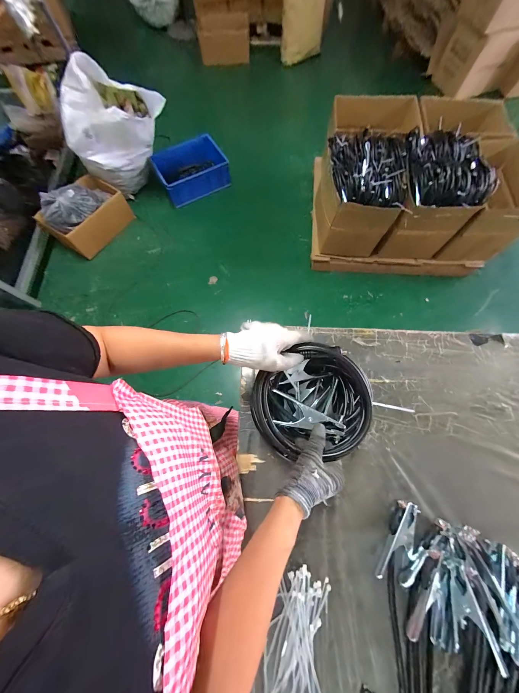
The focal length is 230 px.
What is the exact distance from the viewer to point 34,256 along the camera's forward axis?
1.522 m

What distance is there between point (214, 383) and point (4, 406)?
1.128m

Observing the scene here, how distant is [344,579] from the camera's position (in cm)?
41.6

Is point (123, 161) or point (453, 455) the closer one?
point (453, 455)

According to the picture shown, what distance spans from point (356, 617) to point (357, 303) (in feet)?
4.369

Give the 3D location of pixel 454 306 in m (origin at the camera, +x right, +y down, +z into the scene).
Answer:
(1.134, -0.232, 1.338)

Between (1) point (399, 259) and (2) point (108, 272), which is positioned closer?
(1) point (399, 259)

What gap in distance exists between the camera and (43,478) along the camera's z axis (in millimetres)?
147

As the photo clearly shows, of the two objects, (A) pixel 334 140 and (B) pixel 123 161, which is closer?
(A) pixel 334 140

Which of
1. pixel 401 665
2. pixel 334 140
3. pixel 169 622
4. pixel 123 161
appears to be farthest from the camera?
pixel 123 161

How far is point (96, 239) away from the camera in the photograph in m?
1.579

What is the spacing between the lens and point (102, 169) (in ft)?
5.024

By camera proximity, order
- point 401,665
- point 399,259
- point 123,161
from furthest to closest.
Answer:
point 123,161, point 399,259, point 401,665

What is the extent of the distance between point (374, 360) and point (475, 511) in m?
0.338

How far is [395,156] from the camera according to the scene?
104.6cm

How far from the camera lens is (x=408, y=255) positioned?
1324 mm

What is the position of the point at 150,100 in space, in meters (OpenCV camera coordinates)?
(-0.633, -1.432, 1.344)

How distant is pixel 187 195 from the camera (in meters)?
1.670

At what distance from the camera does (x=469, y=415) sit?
503 millimetres

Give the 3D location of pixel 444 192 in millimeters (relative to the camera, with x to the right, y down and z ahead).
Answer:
(773, -643, 965)

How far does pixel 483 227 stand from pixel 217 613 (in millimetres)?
1719

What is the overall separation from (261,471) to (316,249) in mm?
1254

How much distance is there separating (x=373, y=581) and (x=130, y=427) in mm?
503
